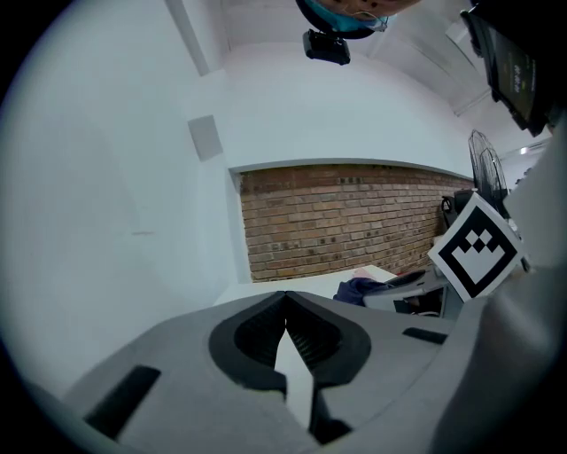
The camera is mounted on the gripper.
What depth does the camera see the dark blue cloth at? The dark blue cloth sits about 18cm away.
